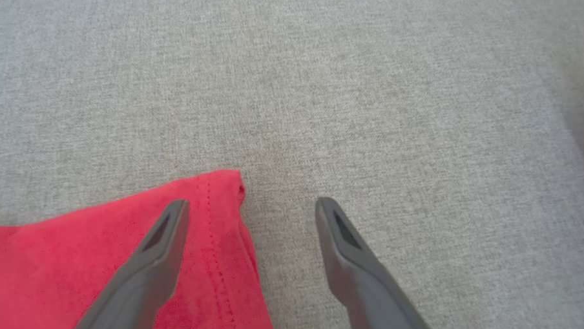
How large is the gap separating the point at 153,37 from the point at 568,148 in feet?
0.671

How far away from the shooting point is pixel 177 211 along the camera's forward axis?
96 mm

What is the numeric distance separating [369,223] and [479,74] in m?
0.099

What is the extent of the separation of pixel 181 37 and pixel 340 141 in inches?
3.78

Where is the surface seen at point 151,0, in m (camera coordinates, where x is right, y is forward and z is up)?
(-0.077, 0.176, 0.090)

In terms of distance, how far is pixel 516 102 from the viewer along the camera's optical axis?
16.2cm

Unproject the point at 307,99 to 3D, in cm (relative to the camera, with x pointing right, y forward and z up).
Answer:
(0.7, 15.0, 2.9)

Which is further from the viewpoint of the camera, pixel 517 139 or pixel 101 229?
pixel 517 139

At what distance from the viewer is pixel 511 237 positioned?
0.431ft

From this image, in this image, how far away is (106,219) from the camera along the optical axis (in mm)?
116

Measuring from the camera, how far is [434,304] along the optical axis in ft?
0.382

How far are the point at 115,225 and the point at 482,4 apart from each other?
22.0 cm

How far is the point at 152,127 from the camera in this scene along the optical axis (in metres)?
0.137

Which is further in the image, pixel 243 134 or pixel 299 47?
pixel 299 47

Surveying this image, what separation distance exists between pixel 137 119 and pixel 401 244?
123 millimetres

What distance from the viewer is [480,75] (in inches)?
6.57

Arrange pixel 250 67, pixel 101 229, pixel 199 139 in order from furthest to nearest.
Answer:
pixel 250 67 → pixel 199 139 → pixel 101 229

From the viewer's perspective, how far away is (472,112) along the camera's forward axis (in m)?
0.156

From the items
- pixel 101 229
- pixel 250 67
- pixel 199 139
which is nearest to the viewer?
pixel 101 229

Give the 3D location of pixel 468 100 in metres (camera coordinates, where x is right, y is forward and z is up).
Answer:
(0.082, 0.159, 0.029)

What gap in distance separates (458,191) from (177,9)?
0.165 meters

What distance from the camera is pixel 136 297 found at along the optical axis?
6.7cm

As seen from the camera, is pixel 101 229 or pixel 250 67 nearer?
pixel 101 229
